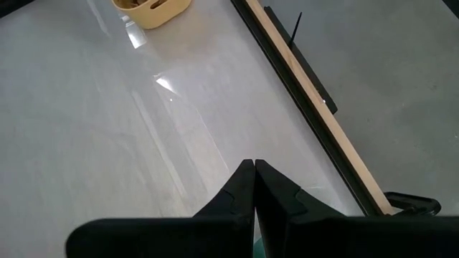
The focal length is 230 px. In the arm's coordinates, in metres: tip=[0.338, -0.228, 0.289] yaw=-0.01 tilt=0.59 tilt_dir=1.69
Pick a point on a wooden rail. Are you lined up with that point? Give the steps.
Wooden rail: pixel (323, 110)
Spot straight below the gripper: (254, 179)
Offset right in the picture ~ 0.119 m
Offset up in the picture ~ 0.115 m
Picture right, in the arm's axes = (cos(yaw), sin(yaw)) = (cos(-0.01), sin(-0.01)) = (1.000, -0.010)
Picture up, in the arm's axes = (-sin(yaw), cos(yaw)) = (0.010, 1.000)
Move = offset right * picture right + offset up * picture up = 0.119 * (1.000, -0.010) + 0.115 * (0.010, 1.000) = (0.120, 0.114) m
Goal = tip + move = (0.338, -0.228) + (0.120, 0.114) = (0.458, -0.114) m
Length of the move = sqrt(0.120**2 + 0.114**2) = 0.166 m
Lined up (within 0.02 m)? 0.166 >= 0.02, so no
